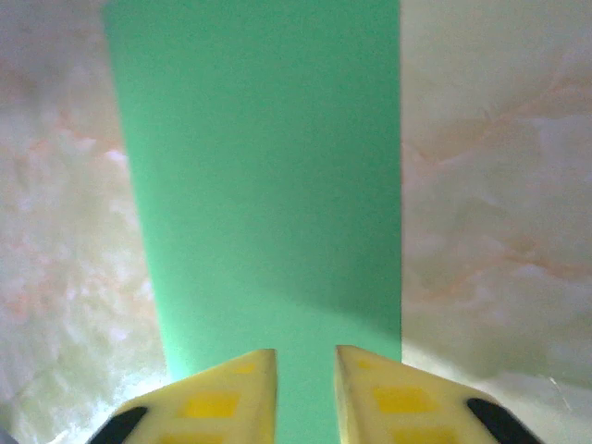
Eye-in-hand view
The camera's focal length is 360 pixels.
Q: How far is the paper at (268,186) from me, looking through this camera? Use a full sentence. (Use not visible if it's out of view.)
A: The camera sees the paper at (268,186) at a depth of 11 centimetres.
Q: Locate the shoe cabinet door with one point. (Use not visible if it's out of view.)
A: not visible
